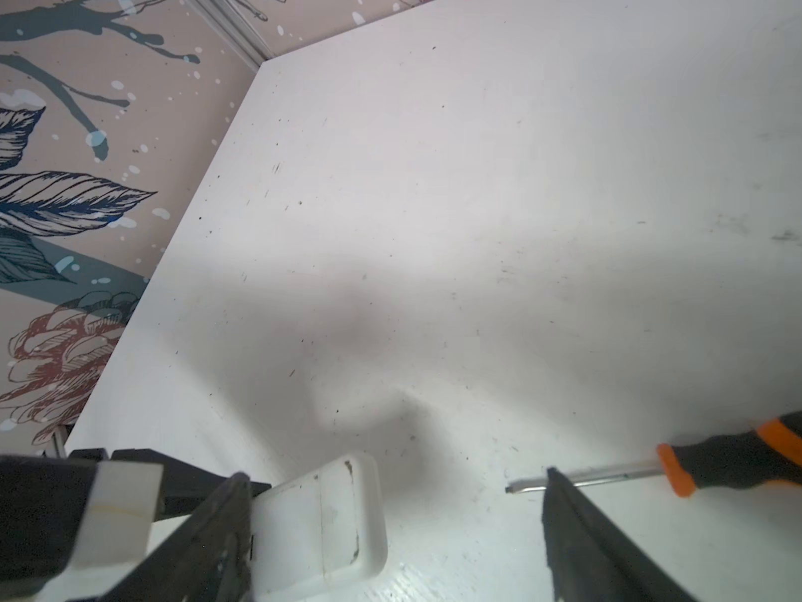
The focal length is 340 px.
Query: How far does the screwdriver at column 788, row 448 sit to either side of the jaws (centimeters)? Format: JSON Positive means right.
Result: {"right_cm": 14.4}
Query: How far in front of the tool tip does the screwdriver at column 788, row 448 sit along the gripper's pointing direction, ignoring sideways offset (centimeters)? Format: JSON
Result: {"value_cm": 2.4}
